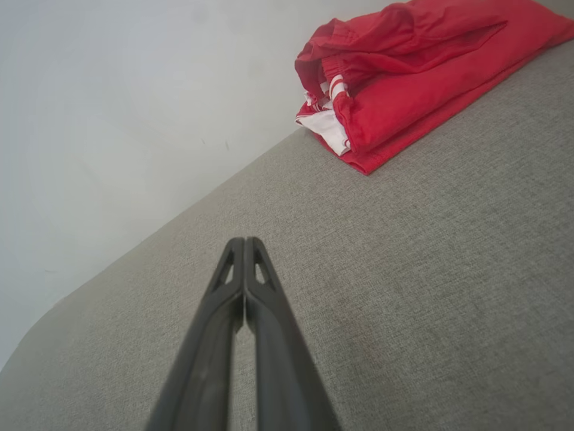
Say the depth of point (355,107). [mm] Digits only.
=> 226
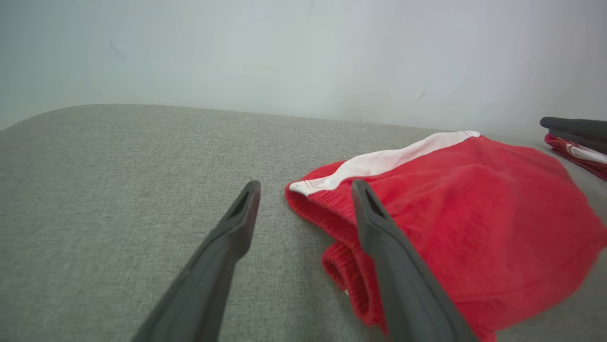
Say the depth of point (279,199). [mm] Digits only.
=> 172
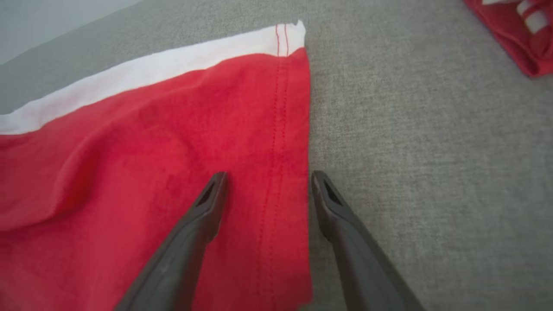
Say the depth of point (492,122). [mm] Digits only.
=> 75
